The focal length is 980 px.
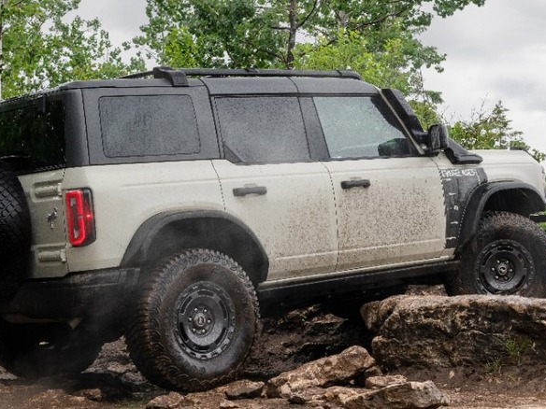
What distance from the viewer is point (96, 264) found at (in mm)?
5833

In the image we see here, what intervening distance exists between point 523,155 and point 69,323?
14.5 feet

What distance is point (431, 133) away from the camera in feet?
24.9

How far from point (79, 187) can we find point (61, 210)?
7.6 inches

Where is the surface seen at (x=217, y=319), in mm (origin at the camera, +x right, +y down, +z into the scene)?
(-360, 747, 6318)

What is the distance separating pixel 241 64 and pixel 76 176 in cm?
1602

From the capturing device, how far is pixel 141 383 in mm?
7350

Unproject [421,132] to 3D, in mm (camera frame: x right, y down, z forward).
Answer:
(1163, -569, 7705)

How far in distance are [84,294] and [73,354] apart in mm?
1651

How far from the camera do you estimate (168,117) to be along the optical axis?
6.36 metres

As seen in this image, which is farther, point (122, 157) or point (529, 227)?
point (529, 227)

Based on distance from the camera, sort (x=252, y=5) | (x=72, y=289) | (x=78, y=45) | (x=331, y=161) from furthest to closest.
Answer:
(x=78, y=45) → (x=252, y=5) → (x=331, y=161) → (x=72, y=289)

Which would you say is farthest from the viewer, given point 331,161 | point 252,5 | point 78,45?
point 78,45

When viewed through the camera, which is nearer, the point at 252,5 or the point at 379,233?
the point at 379,233

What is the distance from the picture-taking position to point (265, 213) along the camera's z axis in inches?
258

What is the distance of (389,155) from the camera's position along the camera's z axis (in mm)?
7522

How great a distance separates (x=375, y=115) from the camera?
25.1ft

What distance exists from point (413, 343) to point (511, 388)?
86 cm

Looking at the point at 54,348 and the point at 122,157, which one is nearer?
the point at 122,157

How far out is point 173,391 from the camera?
20.4 feet

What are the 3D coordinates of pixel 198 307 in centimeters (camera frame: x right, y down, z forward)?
(-48, 66, 626)

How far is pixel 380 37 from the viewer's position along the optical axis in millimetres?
25539

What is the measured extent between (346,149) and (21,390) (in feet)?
9.50
